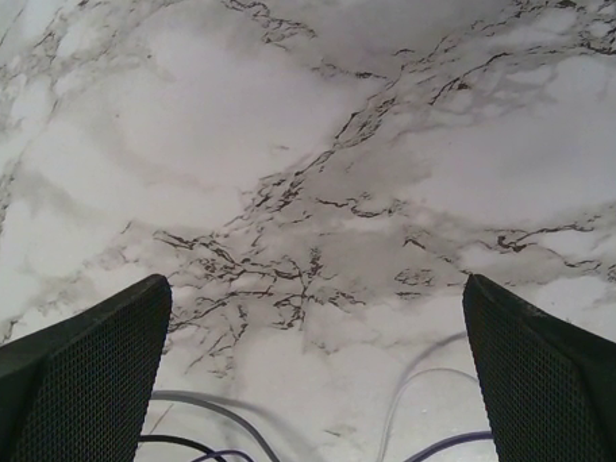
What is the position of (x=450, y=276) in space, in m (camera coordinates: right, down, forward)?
(0.052, 0.017, 0.193)

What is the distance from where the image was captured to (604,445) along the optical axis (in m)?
0.075

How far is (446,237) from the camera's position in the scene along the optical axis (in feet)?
0.630

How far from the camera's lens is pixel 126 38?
23.2cm

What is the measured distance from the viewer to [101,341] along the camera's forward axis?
106 mm

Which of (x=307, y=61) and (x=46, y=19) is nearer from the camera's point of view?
(x=307, y=61)

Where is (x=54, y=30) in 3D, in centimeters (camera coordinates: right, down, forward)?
(-11.7, -9.3, 24.5)

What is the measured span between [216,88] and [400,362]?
0.435 feet

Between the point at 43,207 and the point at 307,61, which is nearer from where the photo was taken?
the point at 307,61

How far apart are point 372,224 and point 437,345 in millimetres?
52

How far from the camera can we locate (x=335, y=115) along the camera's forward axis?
201 millimetres

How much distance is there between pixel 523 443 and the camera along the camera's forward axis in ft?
0.348

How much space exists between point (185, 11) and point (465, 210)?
0.139 metres

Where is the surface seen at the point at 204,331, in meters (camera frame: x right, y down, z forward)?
(-0.046, 0.045, 0.238)

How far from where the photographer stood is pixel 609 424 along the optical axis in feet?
0.241

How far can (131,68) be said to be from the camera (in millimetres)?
233

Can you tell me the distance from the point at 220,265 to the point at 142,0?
0.386 ft

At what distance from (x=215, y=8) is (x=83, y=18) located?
69 millimetres

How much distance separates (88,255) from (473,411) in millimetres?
187

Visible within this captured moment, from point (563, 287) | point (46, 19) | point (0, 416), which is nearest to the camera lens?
point (0, 416)

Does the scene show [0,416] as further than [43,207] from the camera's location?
No

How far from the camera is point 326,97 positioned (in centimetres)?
20.2

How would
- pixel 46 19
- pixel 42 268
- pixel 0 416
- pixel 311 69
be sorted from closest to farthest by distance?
pixel 0 416 → pixel 311 69 → pixel 46 19 → pixel 42 268
